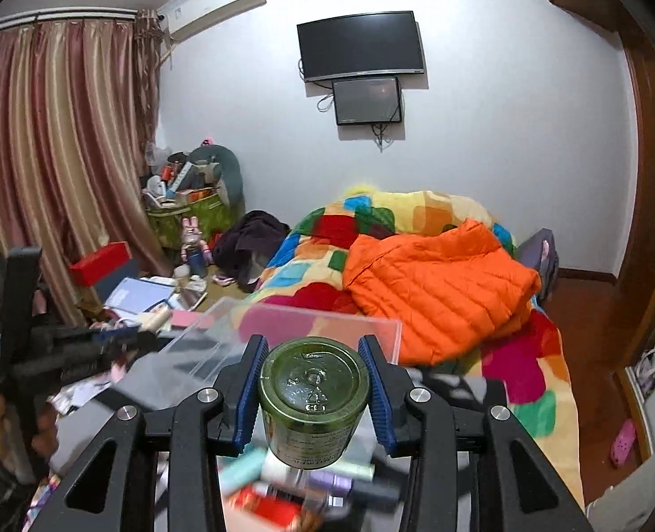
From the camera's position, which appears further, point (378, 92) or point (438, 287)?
point (378, 92)

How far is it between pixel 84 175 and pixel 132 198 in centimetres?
42.9

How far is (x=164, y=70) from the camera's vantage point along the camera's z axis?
158.7 cm

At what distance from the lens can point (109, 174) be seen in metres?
1.338

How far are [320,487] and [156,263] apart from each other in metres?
1.979

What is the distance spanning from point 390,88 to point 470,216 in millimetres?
983

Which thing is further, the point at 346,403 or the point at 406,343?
the point at 406,343

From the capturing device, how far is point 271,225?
45.82 inches

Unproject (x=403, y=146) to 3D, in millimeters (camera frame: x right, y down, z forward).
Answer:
(472, -731, 1542)

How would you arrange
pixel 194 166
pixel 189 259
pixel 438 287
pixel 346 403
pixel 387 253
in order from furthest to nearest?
pixel 194 166 → pixel 189 259 → pixel 387 253 → pixel 438 287 → pixel 346 403

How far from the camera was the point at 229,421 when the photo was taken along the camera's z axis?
68mm

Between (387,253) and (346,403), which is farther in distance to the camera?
(387,253)

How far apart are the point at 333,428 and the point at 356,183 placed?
1.777 m

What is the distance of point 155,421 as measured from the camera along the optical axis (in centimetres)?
6.1

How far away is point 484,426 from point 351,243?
0.814 m

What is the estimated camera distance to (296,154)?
69.06 inches

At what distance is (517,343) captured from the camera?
1.568ft

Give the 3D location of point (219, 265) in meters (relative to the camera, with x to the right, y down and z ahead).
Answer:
(-0.456, -0.004, 1.108)

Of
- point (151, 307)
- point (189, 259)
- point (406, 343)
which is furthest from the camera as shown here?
point (189, 259)

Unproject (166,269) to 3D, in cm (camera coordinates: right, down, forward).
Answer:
(-117.9, 1.5, 178.3)

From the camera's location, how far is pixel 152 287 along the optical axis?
2.881 ft

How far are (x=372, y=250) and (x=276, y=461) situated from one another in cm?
58.0

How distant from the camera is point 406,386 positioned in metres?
0.083
